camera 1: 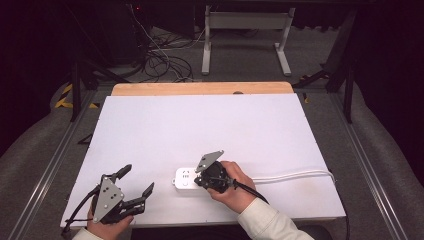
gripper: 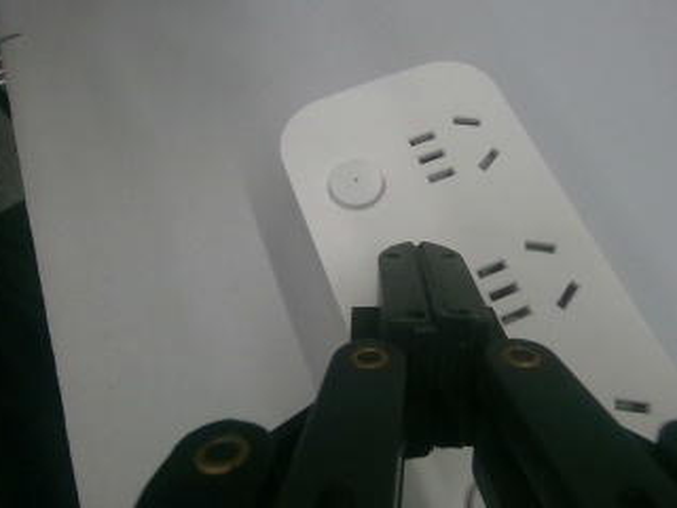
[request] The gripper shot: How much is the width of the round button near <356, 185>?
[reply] Close to 1.5 centimeters.
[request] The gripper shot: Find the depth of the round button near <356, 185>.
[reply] Estimated at 12.3 centimeters.
